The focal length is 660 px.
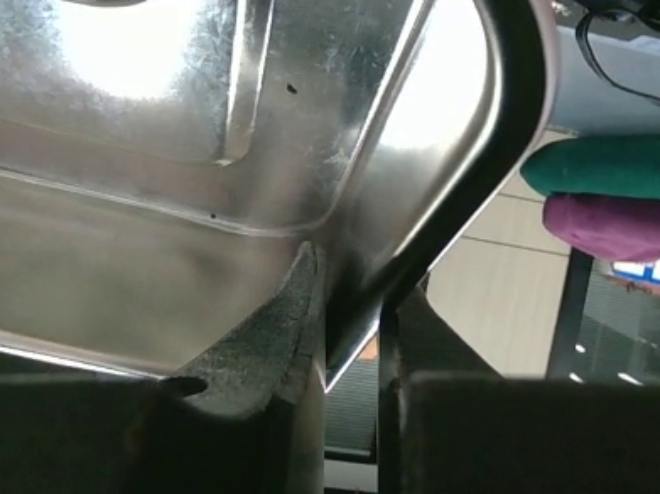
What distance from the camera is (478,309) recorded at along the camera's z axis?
164.23 inches

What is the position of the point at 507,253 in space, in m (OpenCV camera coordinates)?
(1.149, 0.043, 4.191)

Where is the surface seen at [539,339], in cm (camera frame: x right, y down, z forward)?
(132.3, 58.3, 411.5)

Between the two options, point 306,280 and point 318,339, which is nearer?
point 318,339

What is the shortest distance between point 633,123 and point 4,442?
631mm

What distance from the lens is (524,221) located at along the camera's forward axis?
4.205 meters

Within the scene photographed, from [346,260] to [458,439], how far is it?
0.102 m

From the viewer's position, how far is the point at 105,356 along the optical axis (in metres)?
0.178

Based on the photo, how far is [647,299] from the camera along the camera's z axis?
13.299ft

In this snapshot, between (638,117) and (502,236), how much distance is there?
3.767 meters

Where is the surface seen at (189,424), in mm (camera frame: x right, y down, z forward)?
(-9, 11, 43)

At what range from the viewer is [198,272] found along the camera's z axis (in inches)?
7.54

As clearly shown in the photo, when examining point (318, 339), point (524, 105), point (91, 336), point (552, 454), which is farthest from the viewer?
point (91, 336)

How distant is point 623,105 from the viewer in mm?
505

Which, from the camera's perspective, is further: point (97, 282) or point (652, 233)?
point (652, 233)

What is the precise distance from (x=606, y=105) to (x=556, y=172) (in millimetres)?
245

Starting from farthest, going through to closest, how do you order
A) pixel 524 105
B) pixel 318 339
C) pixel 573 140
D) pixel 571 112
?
pixel 573 140 > pixel 571 112 > pixel 318 339 > pixel 524 105

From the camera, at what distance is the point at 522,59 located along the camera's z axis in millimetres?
70

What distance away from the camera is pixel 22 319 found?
0.177 m

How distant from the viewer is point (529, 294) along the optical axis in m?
4.148

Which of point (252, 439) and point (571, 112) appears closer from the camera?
point (252, 439)

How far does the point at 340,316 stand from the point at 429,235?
0.027 metres

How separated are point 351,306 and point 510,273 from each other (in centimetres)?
422.1
